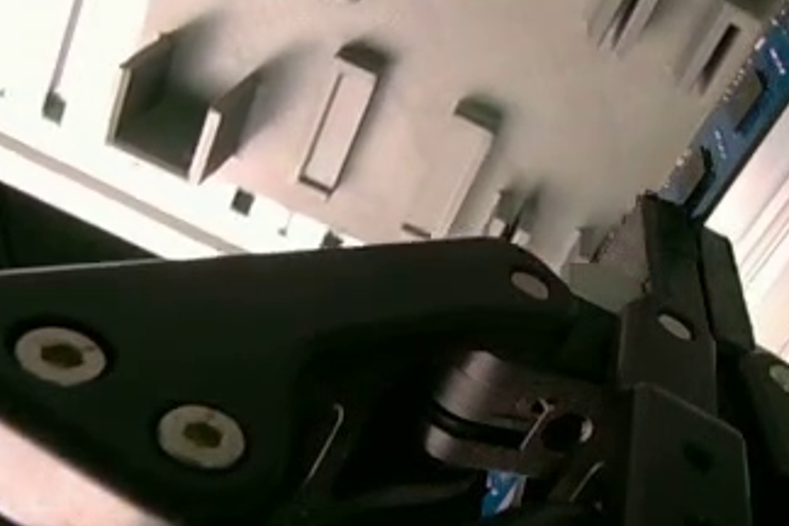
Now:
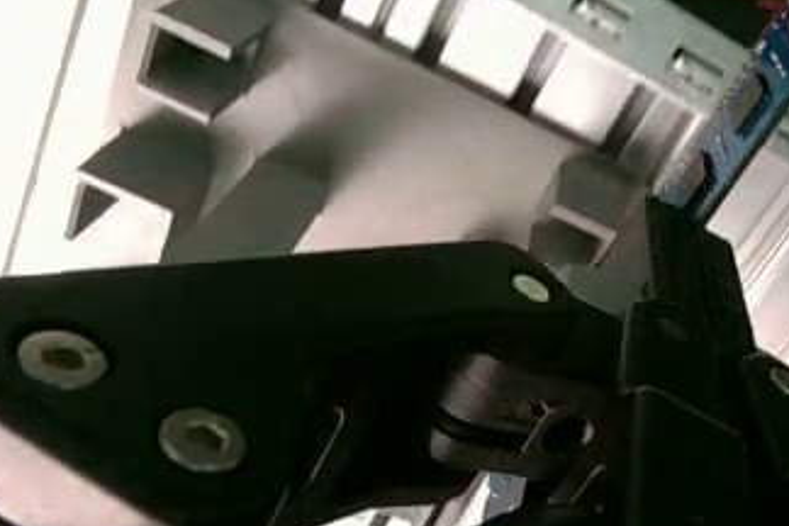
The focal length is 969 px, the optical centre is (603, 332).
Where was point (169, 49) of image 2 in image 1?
out of view
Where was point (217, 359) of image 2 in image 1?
on the gripper
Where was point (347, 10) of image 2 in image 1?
out of view
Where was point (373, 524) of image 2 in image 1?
hidden
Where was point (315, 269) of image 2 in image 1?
on the gripper
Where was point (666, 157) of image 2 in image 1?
out of view
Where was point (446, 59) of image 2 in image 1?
out of view
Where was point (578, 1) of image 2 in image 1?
out of view
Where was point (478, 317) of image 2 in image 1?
on the gripper
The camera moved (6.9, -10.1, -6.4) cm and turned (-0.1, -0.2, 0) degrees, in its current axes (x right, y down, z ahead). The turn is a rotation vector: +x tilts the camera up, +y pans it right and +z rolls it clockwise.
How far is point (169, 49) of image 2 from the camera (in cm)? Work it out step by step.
In image 1: out of view, so can't triangulate
Depth ≈ 33.3 cm
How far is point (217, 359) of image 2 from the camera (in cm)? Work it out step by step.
In image 1: it moves with the camera, so can't triangulate
Depth ≈ 8.2 cm
